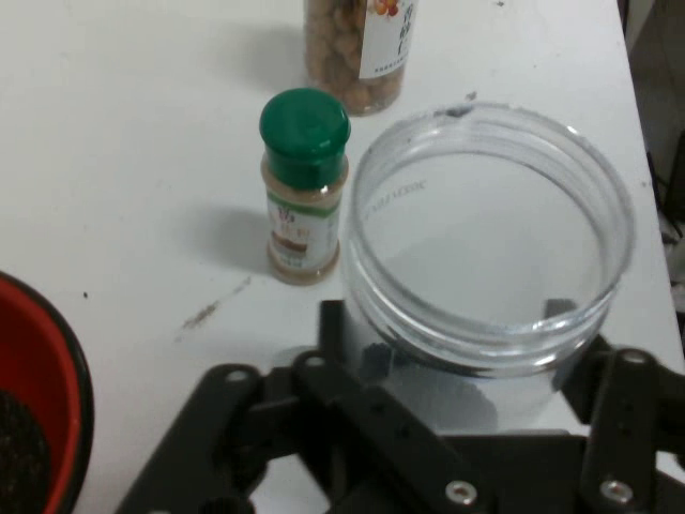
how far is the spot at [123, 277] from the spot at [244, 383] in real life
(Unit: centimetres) 21.4 cm.
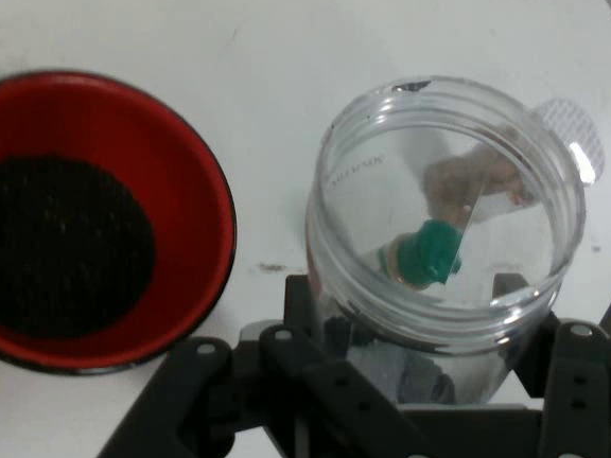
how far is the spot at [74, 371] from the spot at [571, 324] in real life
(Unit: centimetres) 21.8 cm.
